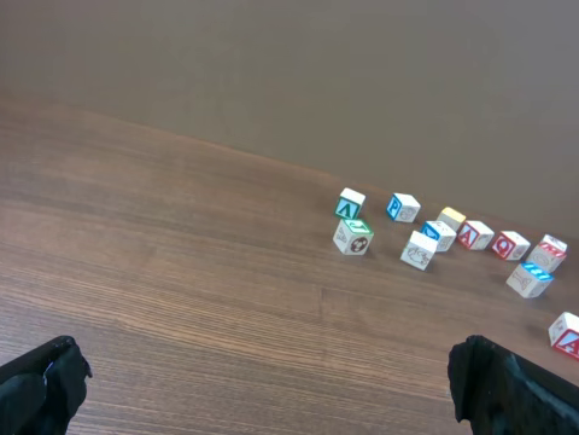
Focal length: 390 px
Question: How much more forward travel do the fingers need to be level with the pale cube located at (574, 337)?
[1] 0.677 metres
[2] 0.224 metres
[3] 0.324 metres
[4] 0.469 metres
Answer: 2

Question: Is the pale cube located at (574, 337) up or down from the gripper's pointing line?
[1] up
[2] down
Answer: 2

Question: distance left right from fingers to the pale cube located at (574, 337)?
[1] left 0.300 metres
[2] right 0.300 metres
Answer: 2

